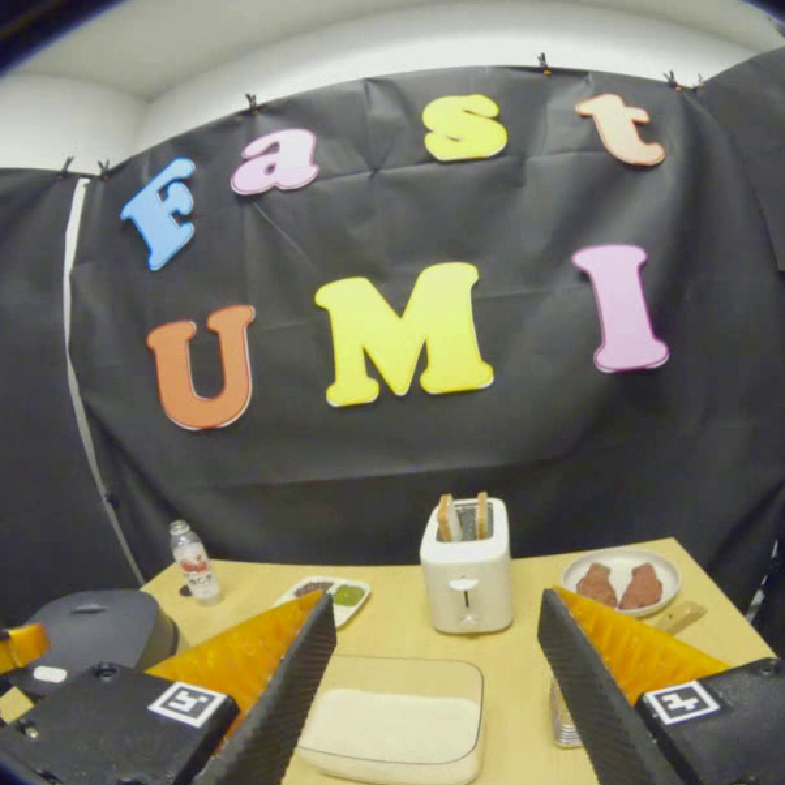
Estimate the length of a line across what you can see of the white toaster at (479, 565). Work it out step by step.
True size ~ 12.1 cm
Opposite edges: (422, 570), (511, 563)
Size in pixels = sqrt((511 - 422)**2 + (570 - 563)**2) = 89 px
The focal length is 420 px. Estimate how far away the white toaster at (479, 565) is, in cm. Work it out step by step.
Distance = focal length * true size / size in pixels = 420 * 12.1 / 89 = 57.1 cm
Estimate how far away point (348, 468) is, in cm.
89.0
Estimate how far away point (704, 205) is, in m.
0.706
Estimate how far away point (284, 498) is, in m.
0.911
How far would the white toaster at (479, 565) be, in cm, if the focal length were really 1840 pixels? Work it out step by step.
Distance = focal length * true size / size in pixels = 1840 * 12.1 / 89 = 250.2 cm
